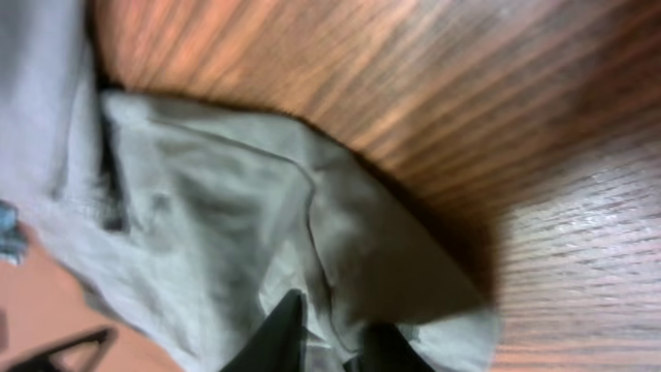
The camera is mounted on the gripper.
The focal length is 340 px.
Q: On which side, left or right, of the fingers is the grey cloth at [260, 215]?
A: left
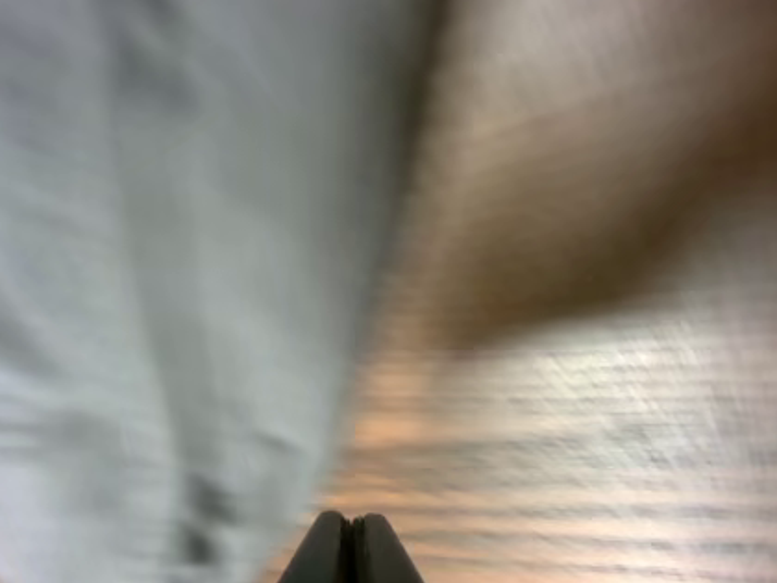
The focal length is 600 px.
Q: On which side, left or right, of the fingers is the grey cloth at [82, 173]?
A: left
